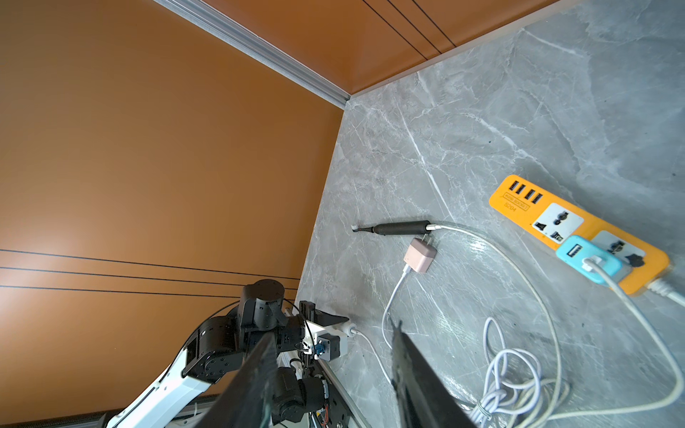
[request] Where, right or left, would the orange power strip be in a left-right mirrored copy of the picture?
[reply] Left
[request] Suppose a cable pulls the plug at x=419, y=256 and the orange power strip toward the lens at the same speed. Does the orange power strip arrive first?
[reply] Yes
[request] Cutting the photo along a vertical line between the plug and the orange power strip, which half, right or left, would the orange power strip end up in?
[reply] Right
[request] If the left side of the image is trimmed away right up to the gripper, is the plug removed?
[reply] No
